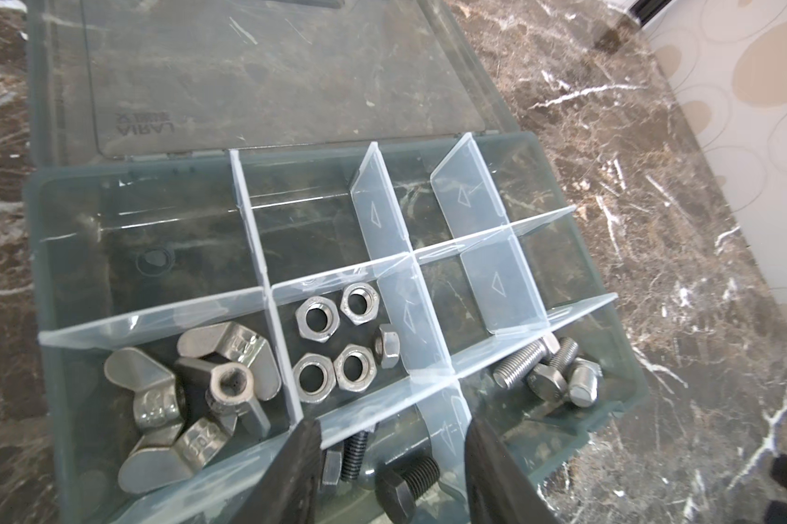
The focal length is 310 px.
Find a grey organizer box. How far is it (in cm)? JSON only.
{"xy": [170, 243], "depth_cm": 17.4}
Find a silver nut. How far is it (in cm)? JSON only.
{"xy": [322, 303], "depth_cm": 18.4}
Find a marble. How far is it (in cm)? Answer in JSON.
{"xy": [669, 474], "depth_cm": 26.4}
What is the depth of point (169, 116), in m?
0.195
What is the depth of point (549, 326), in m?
0.186
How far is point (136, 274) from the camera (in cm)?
16.4
